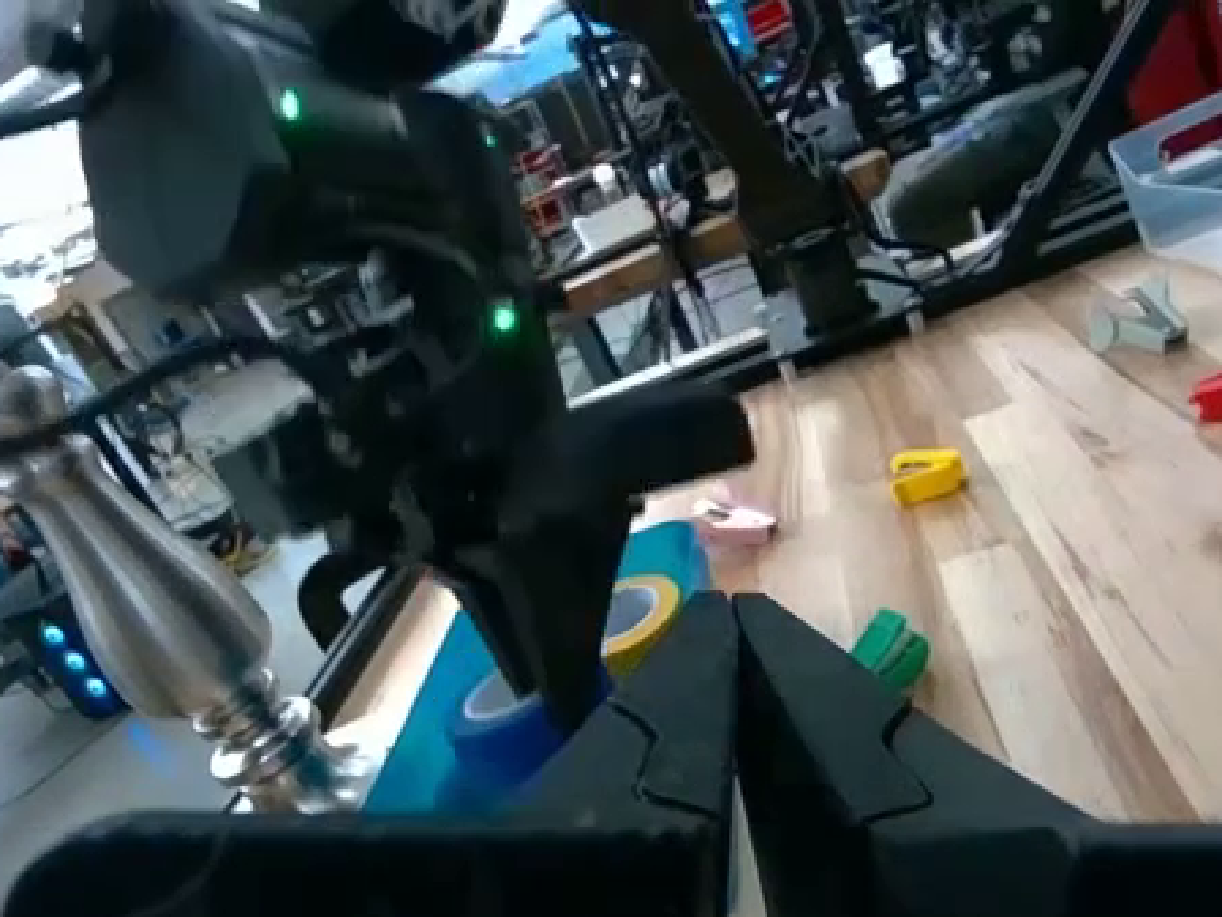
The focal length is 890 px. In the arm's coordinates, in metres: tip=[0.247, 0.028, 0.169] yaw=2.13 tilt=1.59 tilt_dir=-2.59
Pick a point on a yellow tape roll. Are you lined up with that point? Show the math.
Yellow tape roll: at (646, 594)
Going straight down, the gripper lands: below the image
Error right in the image ≈ -0.064 m
Error up in the image ≈ 0.282 m
Image right, in the arm's axes = (cos(yaw), sin(yaw)) = (cos(2.13), sin(2.13)) = (-0.531, 0.848)
Image up, in the arm's axes = (-sin(yaw), cos(yaw)) = (-0.848, -0.531)
Move = error right × image right + error up × image up = -0.064 × (-0.531, 0.848) + 0.282 × (-0.848, -0.531) = (-0.205, -0.204) m
Target = tip + move = (0.247, 0.028) + (-0.205, -0.204) = (0.042, -0.176) m
Length of the move = √((-0.205)² + (-0.204)²) = 0.289 m
Lined up (within 0.02 m)? 0.289 ≥ 0.02, so no
